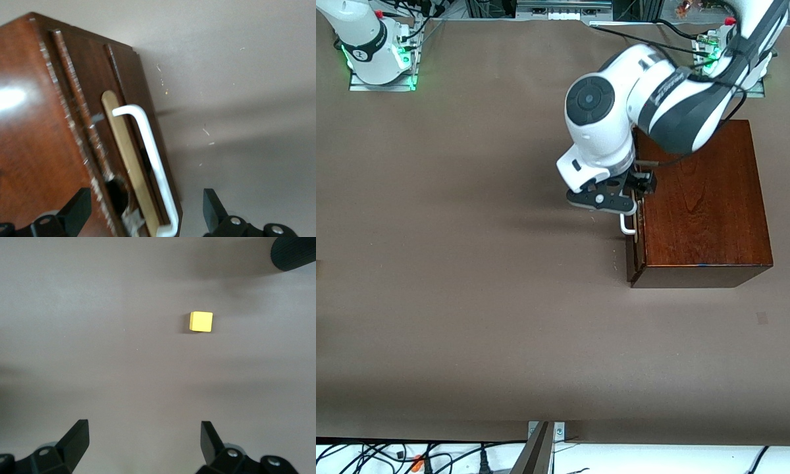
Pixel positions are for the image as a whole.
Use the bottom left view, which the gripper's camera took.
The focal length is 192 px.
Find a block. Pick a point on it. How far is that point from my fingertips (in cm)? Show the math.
Where the fingertips would meet: pixel (146, 426), depth ~ 16.4 cm
Block: pixel (201, 322), depth ~ 49.3 cm
Ahead = object depth - fingertip depth = 49.3 - 16.4 = 32.9 cm
Right of the fingertips ~ 11.9 cm
Down from the fingertips ~ -14.8 cm
Straight-line distance = sqrt(ahead**2 + right**2 + down**2) = sqrt(32.9**2 + 11.9**2 + (-14.8)**2) = 38.0 cm
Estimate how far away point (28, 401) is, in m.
0.59
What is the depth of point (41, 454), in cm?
10.4
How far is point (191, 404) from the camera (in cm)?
58.9
